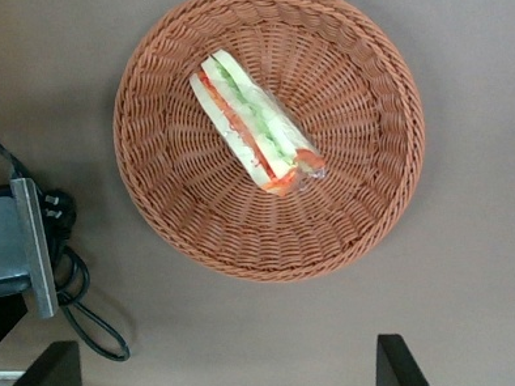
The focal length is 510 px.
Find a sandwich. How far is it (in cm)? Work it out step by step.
Position in the image: (256, 123)
Edge pixels: (229, 145), (278, 106)
Size in the image = sqrt((278 - 229)**2 + (145 - 106)**2) = 63 px
Physical size ~ 5.5 cm
Distance from the camera = focal length * physical size / size in the image = 510 * 5.5 / 63 = 44.5 cm
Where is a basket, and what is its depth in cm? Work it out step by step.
Position in the image: (384, 189)
Edge pixels: (113, 131), (424, 131)
Size in the image = 424 - 113 = 311 px
Physical size ~ 29.2 cm
Distance from the camera = focal length * physical size / size in the image = 510 * 29.2 / 311 = 47.9 cm
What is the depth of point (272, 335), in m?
0.61
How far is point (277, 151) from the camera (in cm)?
41.5
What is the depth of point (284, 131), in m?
0.42
